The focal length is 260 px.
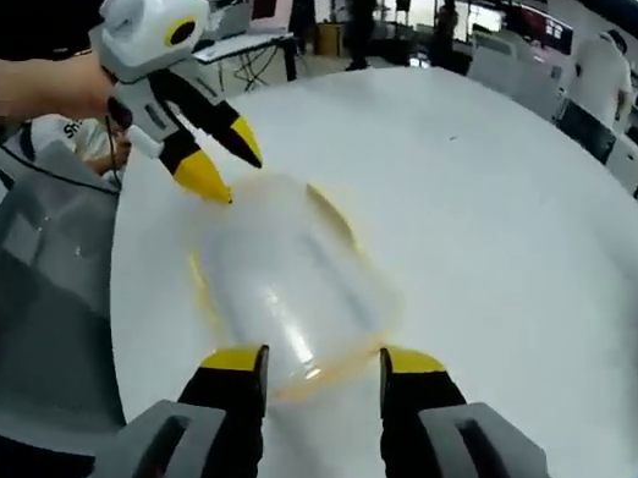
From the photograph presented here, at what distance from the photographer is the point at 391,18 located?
10.589 ft

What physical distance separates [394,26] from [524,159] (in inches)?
185.46

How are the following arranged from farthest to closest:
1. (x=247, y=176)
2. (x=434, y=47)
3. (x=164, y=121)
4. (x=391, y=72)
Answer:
(x=434, y=47) → (x=391, y=72) → (x=247, y=176) → (x=164, y=121)

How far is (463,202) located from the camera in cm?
30.0

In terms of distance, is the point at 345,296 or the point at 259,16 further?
the point at 259,16

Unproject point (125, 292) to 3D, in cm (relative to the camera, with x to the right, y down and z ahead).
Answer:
(-22.0, 6.2, 23.0)

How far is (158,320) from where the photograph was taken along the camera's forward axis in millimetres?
211

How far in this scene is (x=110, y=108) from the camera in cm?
13.0

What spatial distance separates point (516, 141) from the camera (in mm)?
429

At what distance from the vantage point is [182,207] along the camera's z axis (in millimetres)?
316

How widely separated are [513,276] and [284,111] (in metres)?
0.505

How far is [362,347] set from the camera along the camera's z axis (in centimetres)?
19.5

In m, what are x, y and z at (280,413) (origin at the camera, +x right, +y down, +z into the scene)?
(-0.029, 0.132, 0.162)

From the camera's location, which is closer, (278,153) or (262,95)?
(278,153)

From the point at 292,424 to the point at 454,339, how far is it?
150mm

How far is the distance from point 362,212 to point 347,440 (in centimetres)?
23.3

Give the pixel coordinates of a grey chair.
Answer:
(38, 292)

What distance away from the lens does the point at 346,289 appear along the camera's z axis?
23.1 cm
